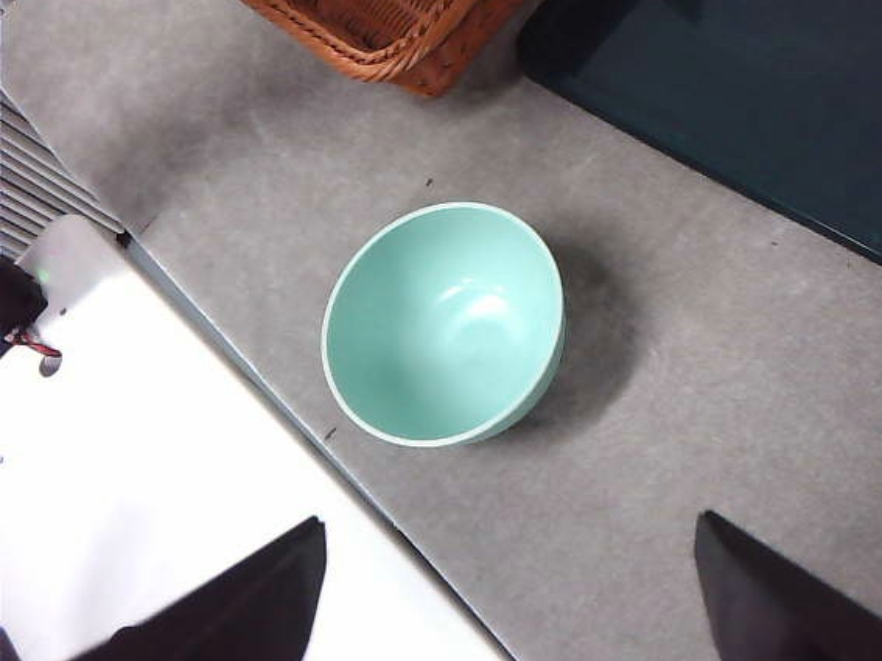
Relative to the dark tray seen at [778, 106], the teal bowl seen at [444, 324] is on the left in the image.
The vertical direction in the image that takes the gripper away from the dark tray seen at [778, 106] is down.
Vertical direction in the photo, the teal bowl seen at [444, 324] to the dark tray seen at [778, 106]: up.
